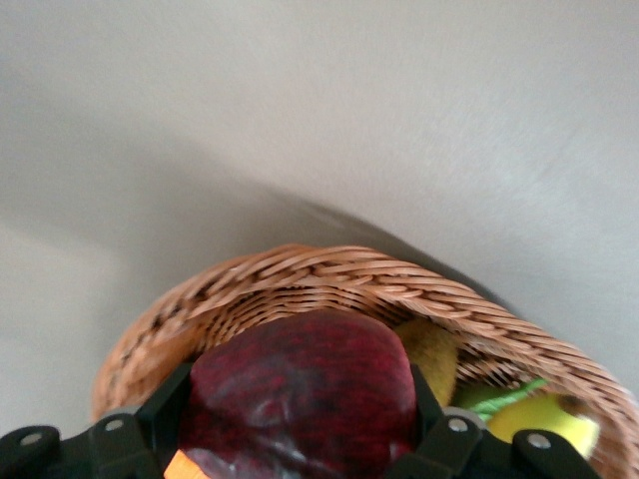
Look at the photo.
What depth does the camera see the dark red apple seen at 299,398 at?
4.5 in.

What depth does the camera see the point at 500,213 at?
9.4 in.

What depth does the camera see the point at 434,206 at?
9.3 in.

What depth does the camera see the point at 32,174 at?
8.7 in.

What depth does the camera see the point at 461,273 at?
10.0 in.

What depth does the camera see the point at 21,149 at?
8.5 in.

